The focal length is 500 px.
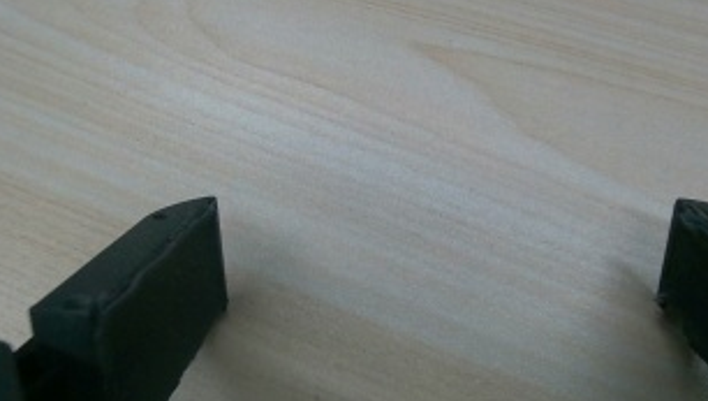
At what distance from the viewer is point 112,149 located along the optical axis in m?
0.124

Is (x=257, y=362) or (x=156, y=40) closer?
(x=257, y=362)

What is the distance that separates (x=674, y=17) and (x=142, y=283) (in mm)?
144

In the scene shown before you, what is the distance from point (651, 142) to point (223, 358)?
106 mm

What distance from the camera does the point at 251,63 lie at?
0.133 m

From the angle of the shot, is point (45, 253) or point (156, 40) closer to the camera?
point (45, 253)

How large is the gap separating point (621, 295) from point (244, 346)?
3.00 inches

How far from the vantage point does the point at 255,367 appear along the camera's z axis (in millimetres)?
99

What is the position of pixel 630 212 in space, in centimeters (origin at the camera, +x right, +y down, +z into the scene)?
(6.1, 0.3, 10.6)

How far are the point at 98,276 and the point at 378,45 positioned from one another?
93mm

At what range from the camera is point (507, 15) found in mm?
134

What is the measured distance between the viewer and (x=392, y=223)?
0.360 feet

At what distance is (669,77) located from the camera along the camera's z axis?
4.77 inches

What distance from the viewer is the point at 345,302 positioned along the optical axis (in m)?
0.103

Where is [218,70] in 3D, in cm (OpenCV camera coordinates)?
(-3.5, -3.4, 13.3)

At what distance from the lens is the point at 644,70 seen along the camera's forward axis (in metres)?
0.123

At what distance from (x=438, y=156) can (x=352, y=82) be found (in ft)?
0.100

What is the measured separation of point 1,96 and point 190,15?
51 millimetres

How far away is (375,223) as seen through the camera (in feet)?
0.361

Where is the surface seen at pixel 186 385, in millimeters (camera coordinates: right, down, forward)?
(-31, 35, 98)

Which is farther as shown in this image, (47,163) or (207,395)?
(47,163)
